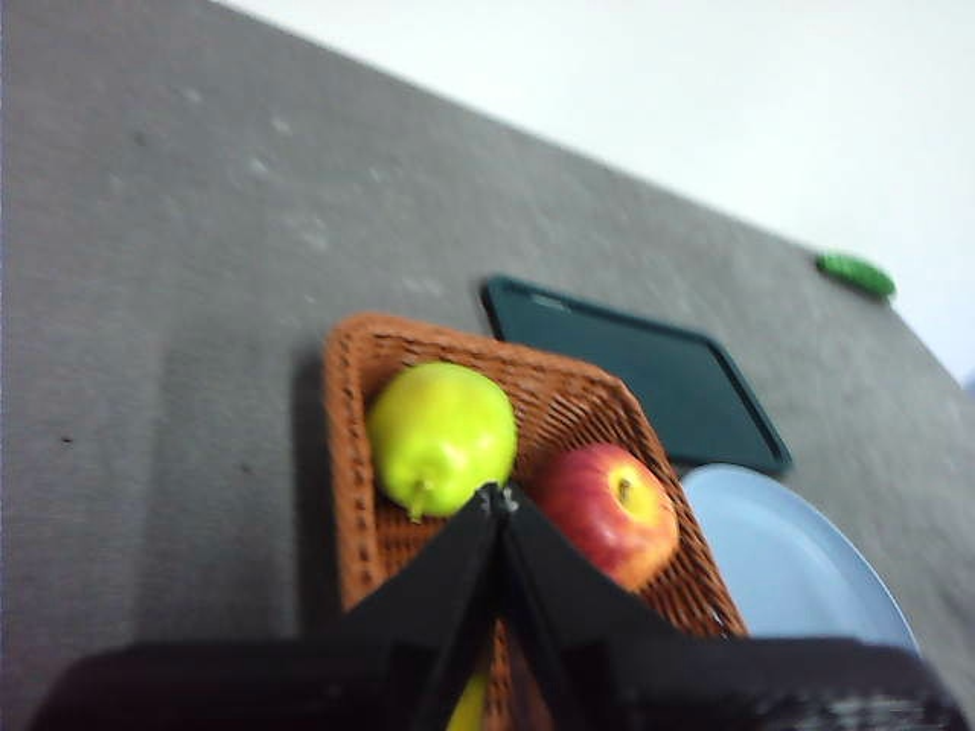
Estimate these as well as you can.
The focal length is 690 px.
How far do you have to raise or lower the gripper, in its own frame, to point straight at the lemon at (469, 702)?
6 millimeters down
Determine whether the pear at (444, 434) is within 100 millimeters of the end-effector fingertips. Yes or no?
No
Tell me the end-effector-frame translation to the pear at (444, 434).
23 millimeters left, 59 millimeters down, 151 millimeters forward
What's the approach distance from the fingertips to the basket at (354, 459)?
About 134 millimeters
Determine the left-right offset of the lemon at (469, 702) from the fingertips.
4 millimeters left
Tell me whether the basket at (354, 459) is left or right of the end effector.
Left
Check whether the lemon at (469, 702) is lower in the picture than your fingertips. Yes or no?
Yes
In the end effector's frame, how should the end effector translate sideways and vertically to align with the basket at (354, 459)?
58 millimeters left, 61 millimeters down
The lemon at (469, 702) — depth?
About 97 millimeters
